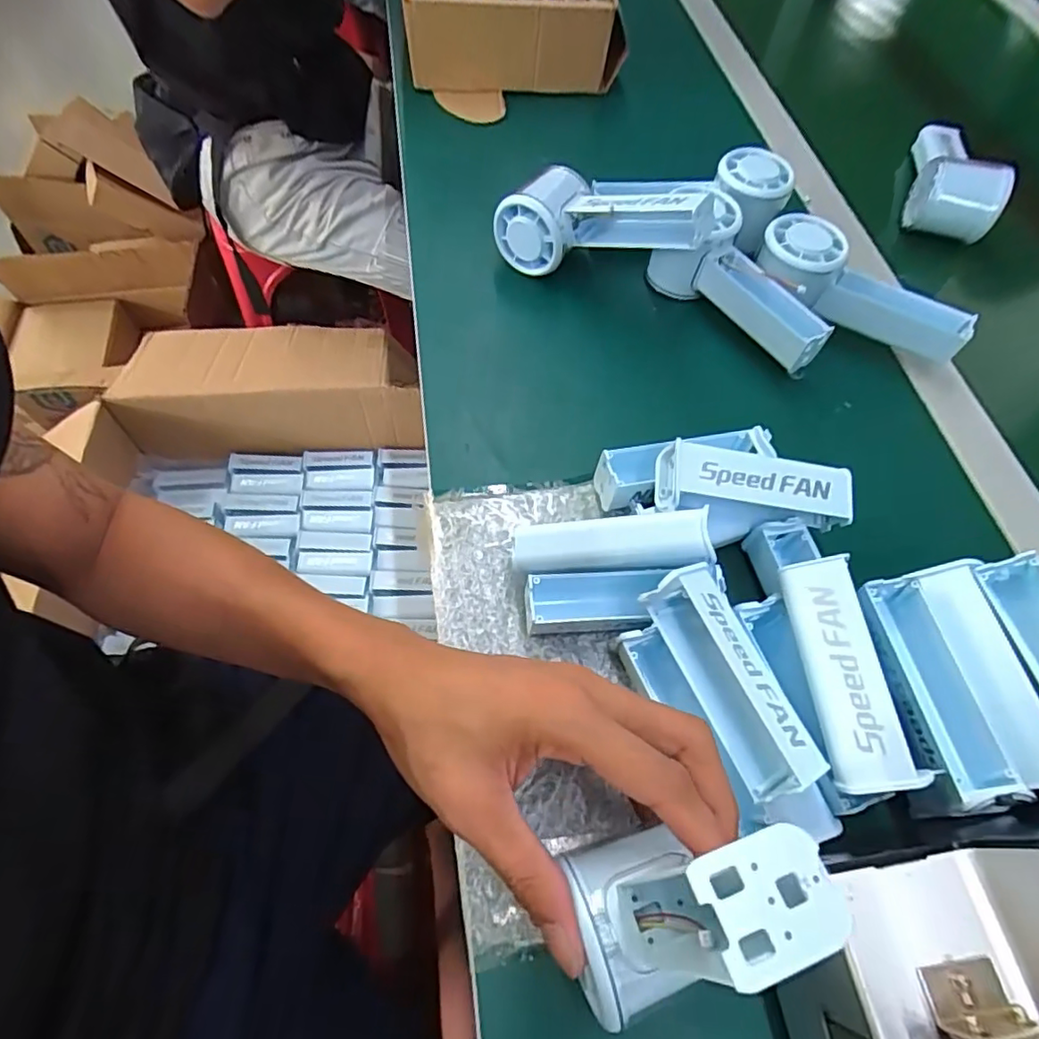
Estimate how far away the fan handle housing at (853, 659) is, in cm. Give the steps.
Opposite edges: (823, 558), (890, 793)
Actual size ≈ 11.2 cm
Size in the image = √((890 - 823)² + (793 - 558)²) = 244 px
Focal length ≈ 590 px
Distance = focal length · actual size / size in the image = 590 · 11.2 / 244 = 27.1 cm
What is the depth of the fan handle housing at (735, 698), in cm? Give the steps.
Opposite edges: (669, 574), (797, 792)
Actual size ≈ 11.4 cm
Size in the image = √((797 - 669)² + (792 - 574)²) = 253 px
Distance = focal length · actual size / size in the image = 590 · 11.4 / 253 = 26.6 cm
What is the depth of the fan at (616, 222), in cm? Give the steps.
Opposite edges: (492, 231), (714, 192)
Actual size ≈ 15.9 cm
Size in the image = √((714 - 492)² + (231 - 192)²) = 225 px
Distance = focal length · actual size / size in the image = 590 · 15.9 / 225 = 41.7 cm
